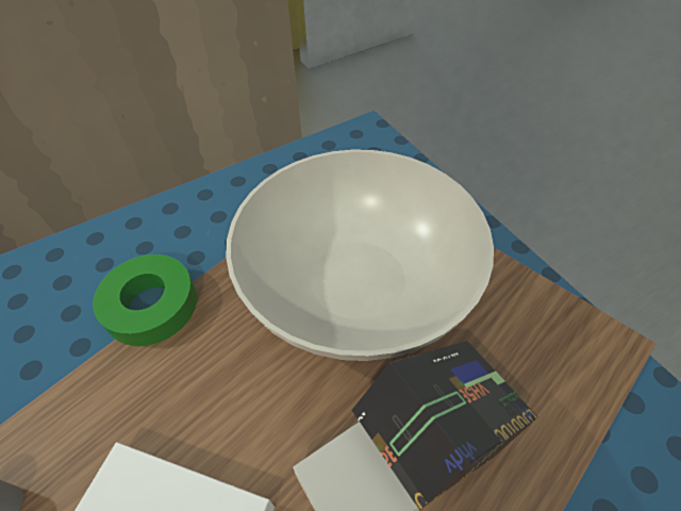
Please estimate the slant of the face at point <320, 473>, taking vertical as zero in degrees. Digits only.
90

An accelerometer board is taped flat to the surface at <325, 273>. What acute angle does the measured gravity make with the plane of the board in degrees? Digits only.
90

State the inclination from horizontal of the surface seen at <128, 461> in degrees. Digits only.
0

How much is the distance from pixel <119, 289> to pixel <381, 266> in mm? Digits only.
196

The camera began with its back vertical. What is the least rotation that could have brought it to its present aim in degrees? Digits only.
52

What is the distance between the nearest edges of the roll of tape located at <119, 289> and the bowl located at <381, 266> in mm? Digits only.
44

